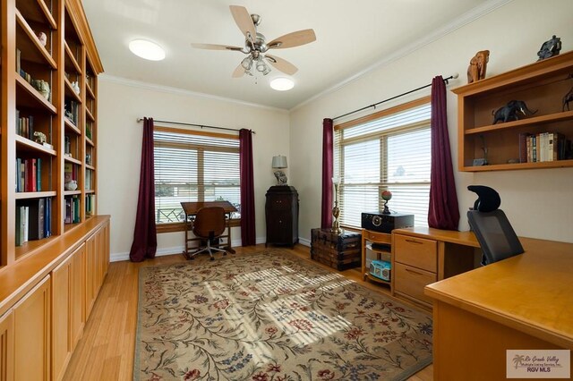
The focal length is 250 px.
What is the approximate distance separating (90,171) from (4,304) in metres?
3.21

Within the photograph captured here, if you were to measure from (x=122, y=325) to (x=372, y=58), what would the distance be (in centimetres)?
409

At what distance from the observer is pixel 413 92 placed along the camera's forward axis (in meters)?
3.04

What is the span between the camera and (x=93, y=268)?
2316 millimetres

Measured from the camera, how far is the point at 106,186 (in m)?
3.90

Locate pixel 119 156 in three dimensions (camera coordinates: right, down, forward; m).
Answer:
(-2.70, -0.54, 3.99)

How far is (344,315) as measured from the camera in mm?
2260

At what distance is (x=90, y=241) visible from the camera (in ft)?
7.20

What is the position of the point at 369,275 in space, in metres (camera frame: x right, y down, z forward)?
(1.04, 1.06, 3.09)

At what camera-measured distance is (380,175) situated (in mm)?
3553

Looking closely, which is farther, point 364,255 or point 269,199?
point 269,199

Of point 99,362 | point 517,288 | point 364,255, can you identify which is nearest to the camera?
point 517,288

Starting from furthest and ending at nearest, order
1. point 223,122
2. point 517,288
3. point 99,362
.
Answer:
point 223,122 > point 99,362 > point 517,288

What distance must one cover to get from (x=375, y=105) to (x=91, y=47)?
3.65 metres

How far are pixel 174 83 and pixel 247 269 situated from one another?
3.27 meters

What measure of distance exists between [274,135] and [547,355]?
5056 mm

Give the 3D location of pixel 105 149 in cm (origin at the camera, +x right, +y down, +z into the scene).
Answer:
(-286, -64, 389)

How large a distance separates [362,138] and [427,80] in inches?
45.2

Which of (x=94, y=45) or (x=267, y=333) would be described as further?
(x=94, y=45)

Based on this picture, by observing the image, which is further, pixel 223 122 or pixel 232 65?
pixel 223 122

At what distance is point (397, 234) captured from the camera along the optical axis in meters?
2.65

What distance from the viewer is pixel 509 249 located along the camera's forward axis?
4.75ft

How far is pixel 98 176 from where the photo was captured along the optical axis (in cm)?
380
